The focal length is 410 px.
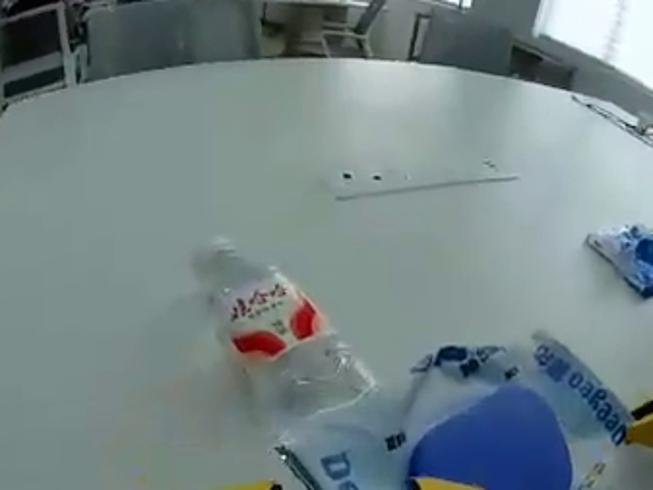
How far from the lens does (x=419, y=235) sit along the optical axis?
0.38 metres

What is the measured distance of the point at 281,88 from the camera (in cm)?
69.4

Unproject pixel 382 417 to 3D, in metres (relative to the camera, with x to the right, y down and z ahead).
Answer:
(0.023, 0.069, 0.154)

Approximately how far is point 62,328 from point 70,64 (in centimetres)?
222.0

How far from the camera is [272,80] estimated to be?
73.5cm

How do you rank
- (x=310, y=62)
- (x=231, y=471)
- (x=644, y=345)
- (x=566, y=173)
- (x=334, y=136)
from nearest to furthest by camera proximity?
1. (x=231, y=471)
2. (x=644, y=345)
3. (x=334, y=136)
4. (x=566, y=173)
5. (x=310, y=62)

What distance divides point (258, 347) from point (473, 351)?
120 mm

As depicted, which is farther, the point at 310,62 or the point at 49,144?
the point at 310,62

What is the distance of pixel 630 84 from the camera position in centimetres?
182.4

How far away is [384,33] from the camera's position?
3.70 meters

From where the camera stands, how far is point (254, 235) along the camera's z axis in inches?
13.57

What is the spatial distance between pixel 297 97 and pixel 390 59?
3.51 metres

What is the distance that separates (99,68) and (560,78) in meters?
2.43

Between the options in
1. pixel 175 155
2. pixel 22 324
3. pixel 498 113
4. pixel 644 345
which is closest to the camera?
pixel 22 324

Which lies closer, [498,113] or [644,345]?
[644,345]

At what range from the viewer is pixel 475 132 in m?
0.64

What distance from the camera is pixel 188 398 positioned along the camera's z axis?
0.712 ft

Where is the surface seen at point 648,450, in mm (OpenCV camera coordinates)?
(243, 144, 205)

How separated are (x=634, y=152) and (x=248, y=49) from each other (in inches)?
42.66

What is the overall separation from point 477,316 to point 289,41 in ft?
14.00

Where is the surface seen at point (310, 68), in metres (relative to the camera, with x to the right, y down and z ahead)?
(-0.036, -0.390, 0.840)

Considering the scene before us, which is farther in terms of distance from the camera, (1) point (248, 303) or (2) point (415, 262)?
(2) point (415, 262)

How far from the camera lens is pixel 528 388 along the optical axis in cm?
19.9
